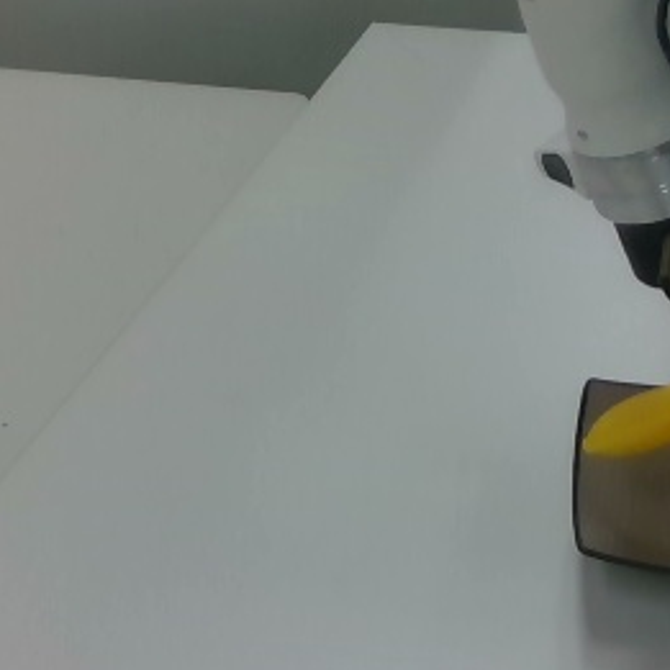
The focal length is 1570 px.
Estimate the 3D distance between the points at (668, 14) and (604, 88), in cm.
4.9
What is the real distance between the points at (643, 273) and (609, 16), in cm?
17.8
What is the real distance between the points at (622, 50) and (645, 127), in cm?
4.9
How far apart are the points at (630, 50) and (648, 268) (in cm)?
15.1
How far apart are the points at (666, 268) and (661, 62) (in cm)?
13.4
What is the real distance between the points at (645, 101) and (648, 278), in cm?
12.7
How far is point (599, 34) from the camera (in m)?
0.82
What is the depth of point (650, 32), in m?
0.82
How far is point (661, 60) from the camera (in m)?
0.83
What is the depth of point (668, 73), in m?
0.84
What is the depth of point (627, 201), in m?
0.89
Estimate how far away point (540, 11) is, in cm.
82.7
